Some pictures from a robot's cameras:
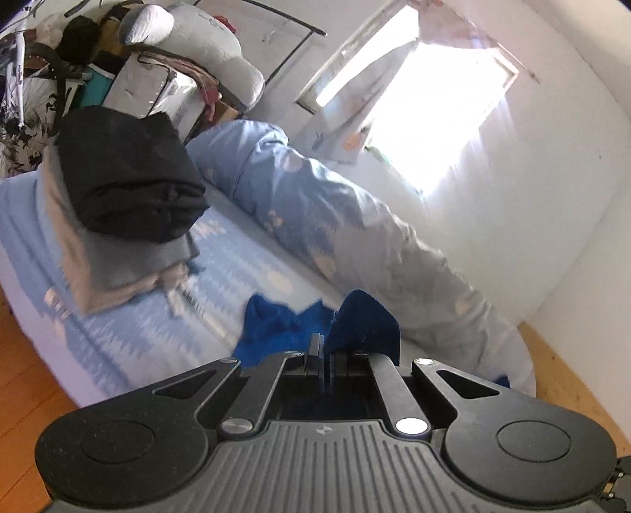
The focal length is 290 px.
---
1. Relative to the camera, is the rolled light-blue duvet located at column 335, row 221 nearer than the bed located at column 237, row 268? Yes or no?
No.
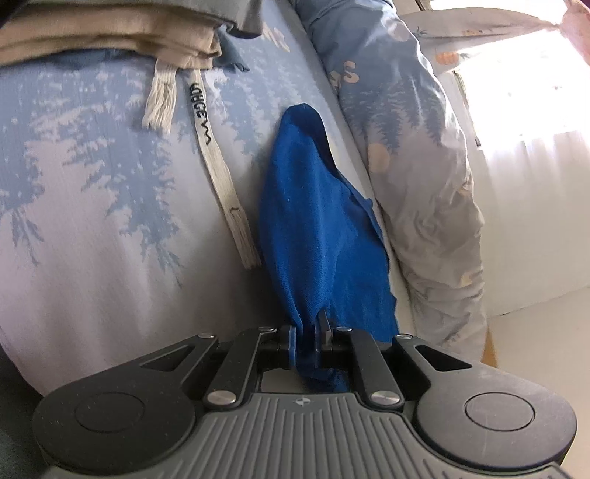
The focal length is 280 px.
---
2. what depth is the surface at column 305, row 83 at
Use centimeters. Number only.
41
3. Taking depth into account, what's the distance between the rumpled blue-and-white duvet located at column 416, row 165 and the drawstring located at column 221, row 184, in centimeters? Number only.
56
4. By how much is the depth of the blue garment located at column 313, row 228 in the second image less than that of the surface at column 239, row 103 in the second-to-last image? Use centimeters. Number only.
88
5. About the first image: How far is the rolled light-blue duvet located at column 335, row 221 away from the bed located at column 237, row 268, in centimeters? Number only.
38
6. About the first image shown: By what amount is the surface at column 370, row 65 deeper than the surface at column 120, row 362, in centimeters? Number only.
99
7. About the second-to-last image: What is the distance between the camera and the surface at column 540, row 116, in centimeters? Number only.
122
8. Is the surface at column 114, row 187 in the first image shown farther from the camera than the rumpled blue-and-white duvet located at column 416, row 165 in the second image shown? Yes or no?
No.
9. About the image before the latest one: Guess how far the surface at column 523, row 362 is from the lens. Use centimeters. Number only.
101
